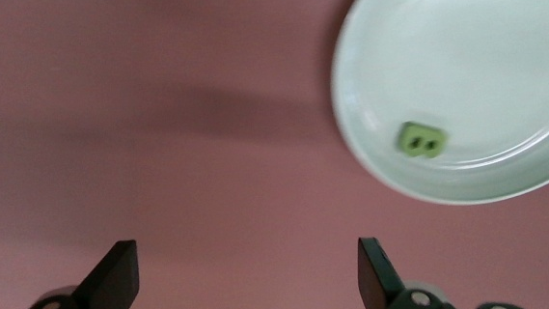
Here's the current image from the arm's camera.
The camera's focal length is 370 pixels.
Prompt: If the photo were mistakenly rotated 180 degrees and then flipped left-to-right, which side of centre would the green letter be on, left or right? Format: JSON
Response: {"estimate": "right"}

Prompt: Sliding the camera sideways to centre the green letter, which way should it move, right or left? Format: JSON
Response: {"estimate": "right"}

